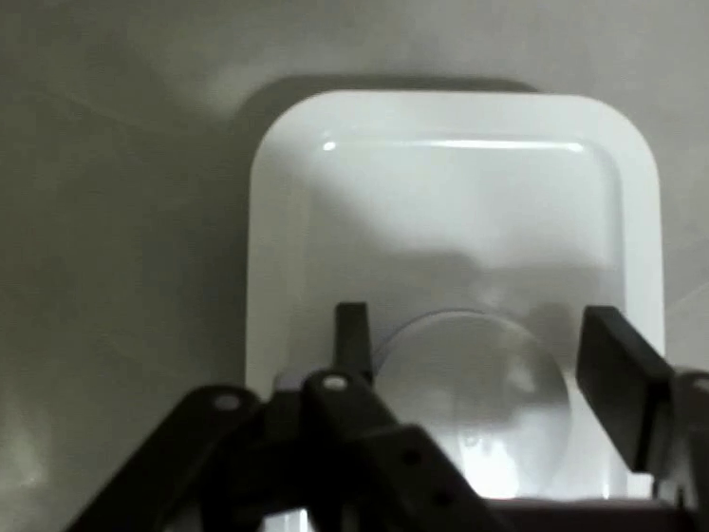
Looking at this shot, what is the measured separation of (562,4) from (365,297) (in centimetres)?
10.9

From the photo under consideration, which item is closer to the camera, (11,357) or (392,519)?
(392,519)

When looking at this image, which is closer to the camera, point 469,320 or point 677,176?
point 469,320

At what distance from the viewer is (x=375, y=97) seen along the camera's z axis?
0.601ft

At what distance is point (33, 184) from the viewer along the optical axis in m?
0.199

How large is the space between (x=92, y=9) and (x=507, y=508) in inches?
6.95

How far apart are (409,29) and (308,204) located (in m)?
0.065

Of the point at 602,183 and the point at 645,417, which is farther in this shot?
the point at 602,183

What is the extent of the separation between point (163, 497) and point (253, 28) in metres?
0.150

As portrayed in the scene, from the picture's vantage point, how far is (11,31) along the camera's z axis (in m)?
0.197

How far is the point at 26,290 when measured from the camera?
0.652ft

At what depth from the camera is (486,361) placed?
0.178m

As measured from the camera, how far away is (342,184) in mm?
186

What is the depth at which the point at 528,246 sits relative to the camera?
190mm

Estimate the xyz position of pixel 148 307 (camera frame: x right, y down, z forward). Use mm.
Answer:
(-60, 12, 202)

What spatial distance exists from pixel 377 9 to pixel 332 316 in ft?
0.303

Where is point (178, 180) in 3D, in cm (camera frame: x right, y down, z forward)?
(-5.1, -2.5, 20.2)

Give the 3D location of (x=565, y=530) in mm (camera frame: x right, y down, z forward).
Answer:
(28, 35, 91)

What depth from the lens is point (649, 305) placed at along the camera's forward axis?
0.626ft

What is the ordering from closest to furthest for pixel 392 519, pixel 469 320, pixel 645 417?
pixel 392 519 < pixel 645 417 < pixel 469 320

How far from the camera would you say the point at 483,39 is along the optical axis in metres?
0.210

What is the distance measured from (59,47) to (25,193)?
43 mm

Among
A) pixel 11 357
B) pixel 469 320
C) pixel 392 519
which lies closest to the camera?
pixel 392 519
